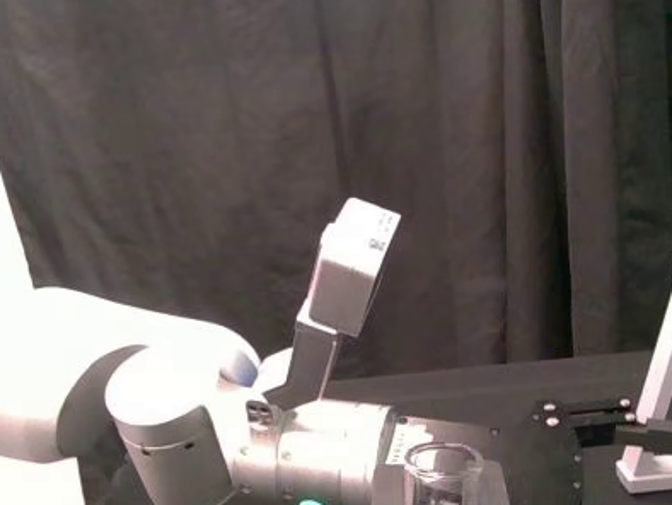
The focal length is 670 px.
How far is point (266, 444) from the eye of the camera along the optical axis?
341mm

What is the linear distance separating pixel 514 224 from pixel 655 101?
26.9 centimetres

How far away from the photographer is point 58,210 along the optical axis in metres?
1.29

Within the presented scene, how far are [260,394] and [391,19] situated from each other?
3.002 feet

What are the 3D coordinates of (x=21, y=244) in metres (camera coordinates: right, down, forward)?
(-0.580, -0.014, 1.297)

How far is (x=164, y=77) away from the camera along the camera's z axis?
1207 mm

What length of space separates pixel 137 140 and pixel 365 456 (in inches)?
40.62

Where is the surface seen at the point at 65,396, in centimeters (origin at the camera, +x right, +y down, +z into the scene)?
(-14.4, 7.8, 37.5)

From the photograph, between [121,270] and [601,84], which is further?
[121,270]

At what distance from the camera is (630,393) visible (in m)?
0.60

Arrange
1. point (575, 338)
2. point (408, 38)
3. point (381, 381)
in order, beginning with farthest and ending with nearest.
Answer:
point (408, 38) > point (575, 338) > point (381, 381)

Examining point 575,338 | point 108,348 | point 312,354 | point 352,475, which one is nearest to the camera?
point 312,354

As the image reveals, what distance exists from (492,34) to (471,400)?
24.40 inches

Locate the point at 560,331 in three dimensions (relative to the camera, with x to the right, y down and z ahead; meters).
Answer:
(0.341, 0.121, 0.995)

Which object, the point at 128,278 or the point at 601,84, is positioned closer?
the point at 601,84

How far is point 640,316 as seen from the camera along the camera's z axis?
824 mm

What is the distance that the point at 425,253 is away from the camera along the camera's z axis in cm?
119.9

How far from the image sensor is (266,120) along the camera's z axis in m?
1.19

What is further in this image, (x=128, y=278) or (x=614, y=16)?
(x=128, y=278)

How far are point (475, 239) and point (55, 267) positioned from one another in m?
0.79

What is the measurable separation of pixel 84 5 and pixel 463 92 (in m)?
0.68

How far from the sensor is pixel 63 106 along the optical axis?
1246 millimetres

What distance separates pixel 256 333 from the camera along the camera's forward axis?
4.267 ft
